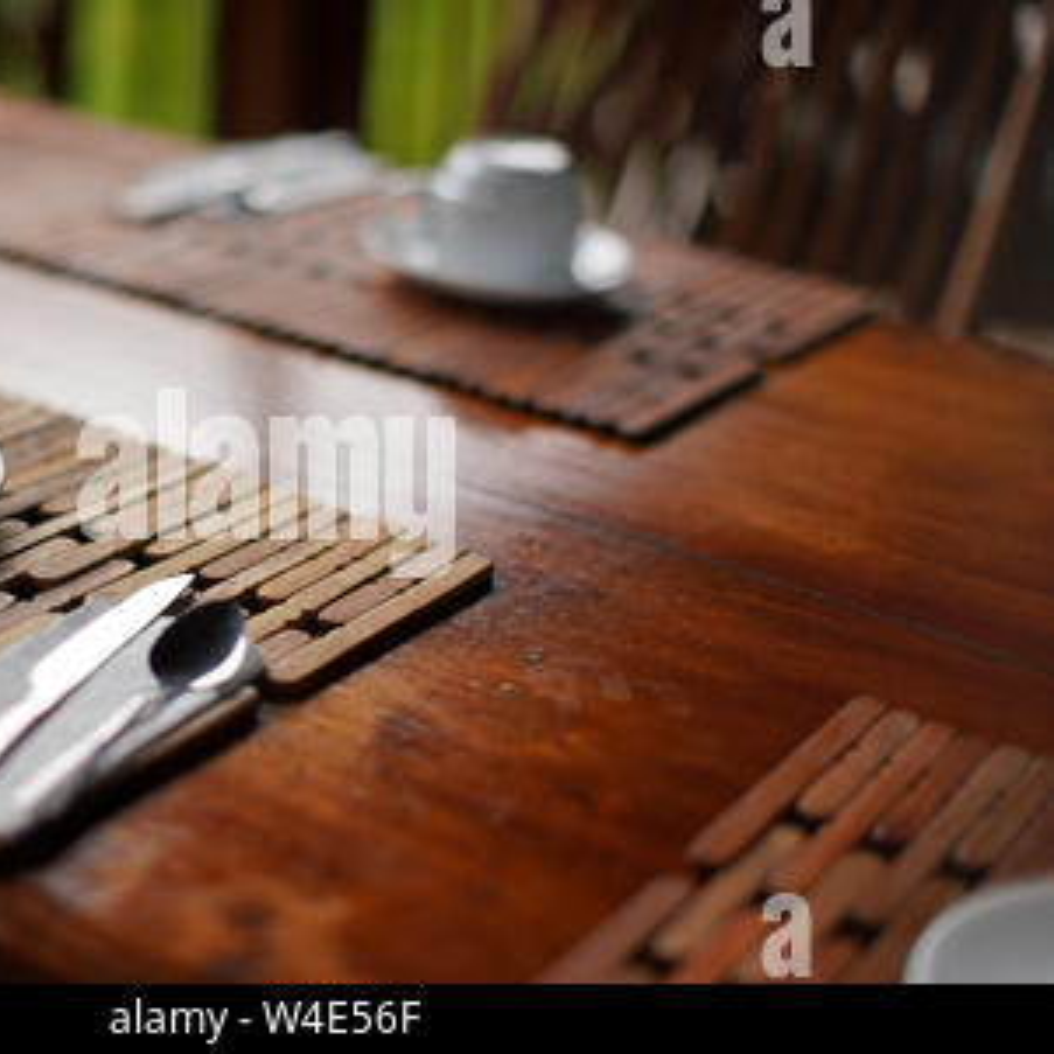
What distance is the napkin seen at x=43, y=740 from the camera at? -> approx. 1132 millimetres
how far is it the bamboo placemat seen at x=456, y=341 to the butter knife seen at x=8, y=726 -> approx. 538 millimetres
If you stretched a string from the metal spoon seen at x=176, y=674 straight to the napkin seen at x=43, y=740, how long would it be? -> approx. 73 millimetres
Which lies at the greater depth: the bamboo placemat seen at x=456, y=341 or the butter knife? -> the bamboo placemat
